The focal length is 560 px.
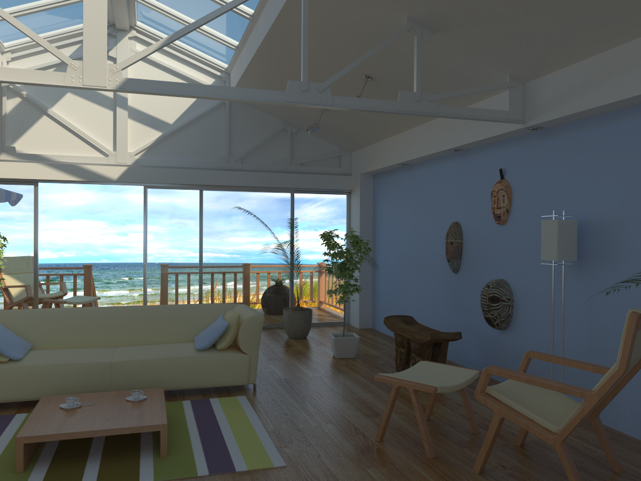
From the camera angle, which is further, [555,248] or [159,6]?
[159,6]

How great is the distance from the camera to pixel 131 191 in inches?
534

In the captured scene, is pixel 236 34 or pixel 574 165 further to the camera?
pixel 236 34

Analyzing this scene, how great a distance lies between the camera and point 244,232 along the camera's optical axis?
7.77 meters

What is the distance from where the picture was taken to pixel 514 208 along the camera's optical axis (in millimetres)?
4887

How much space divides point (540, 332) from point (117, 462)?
3313 mm

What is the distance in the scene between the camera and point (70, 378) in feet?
13.8

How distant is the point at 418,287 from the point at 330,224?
81.0 inches

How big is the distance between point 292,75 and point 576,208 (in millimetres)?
3349

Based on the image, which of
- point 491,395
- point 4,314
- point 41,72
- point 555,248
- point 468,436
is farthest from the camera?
point 4,314

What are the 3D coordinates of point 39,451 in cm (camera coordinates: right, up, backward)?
(-169, -127, -334)

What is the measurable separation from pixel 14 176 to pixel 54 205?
6525 mm

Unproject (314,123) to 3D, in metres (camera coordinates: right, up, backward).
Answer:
(-0.08, 1.58, -7.48)

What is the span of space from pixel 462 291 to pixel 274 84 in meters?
3.23

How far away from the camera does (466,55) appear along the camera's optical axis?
172 inches

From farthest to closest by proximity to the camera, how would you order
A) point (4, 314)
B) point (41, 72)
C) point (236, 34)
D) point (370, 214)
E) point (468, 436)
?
point (370, 214)
point (236, 34)
point (4, 314)
point (468, 436)
point (41, 72)

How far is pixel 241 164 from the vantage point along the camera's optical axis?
7721 mm

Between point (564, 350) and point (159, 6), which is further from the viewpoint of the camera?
point (159, 6)

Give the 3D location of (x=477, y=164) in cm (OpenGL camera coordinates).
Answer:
(154, 74, -543)

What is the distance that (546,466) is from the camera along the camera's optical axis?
3204 millimetres

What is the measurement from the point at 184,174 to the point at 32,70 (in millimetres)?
4073

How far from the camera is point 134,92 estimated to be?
11.7 ft

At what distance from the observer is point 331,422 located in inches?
155
